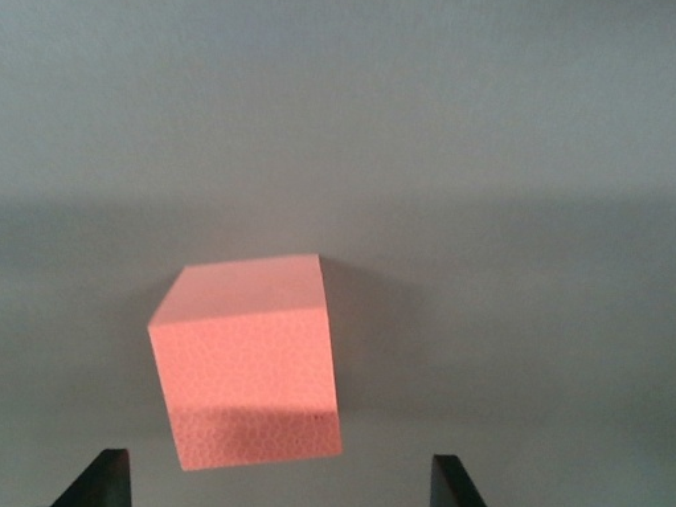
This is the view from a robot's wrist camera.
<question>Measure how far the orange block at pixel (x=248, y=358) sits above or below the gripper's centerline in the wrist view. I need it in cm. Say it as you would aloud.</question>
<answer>Four centimetres up.</answer>
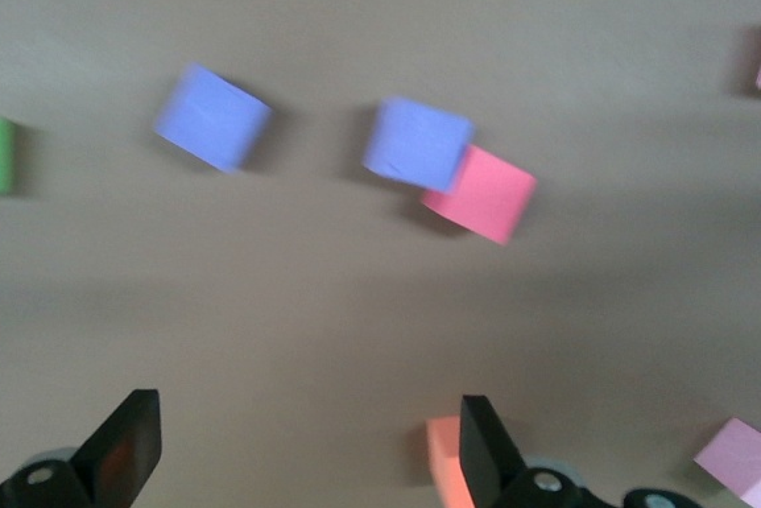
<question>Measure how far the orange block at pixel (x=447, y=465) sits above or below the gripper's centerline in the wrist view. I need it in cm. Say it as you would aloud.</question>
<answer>Eighteen centimetres down.</answer>
